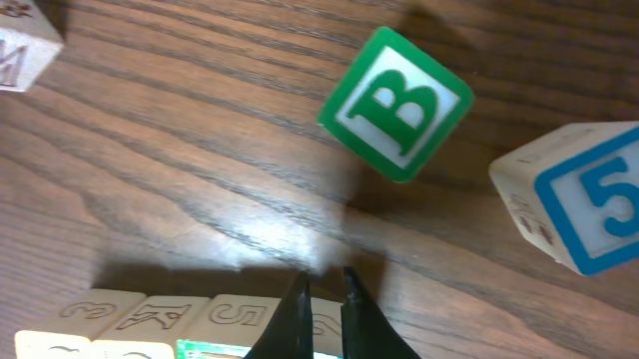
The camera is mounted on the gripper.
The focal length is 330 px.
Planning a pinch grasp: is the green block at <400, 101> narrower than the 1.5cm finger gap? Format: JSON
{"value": false}
